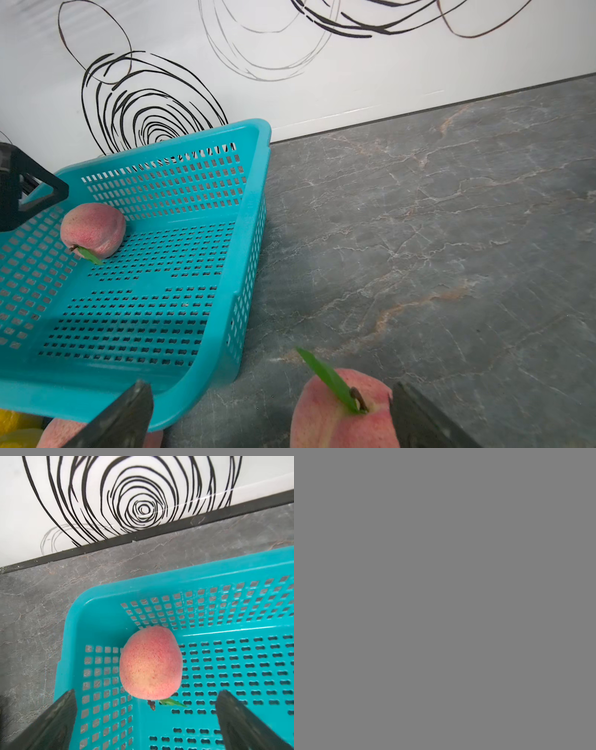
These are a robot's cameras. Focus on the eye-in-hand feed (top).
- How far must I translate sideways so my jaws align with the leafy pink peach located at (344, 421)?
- Right 0.04 meters
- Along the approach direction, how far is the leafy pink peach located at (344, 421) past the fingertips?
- Approx. 0.01 meters
